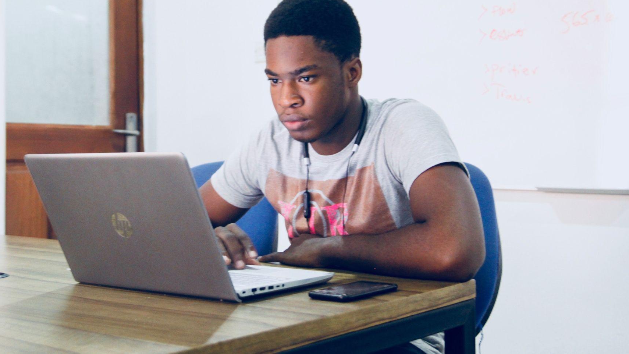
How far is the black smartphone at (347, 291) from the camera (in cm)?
89.5
